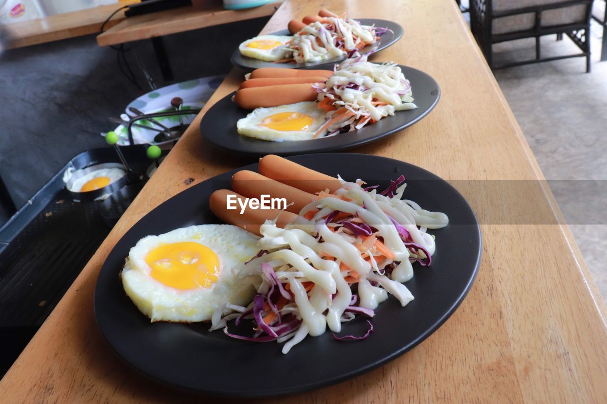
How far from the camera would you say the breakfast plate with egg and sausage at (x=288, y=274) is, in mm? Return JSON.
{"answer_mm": 437}
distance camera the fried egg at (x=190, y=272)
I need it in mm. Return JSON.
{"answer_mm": 475}
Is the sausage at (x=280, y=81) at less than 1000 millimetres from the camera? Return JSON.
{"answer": true}
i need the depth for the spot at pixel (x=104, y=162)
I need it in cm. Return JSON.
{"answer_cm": 98.0}
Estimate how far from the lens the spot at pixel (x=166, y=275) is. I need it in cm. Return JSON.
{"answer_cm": 47.2}
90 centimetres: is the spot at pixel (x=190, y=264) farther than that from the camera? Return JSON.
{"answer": false}
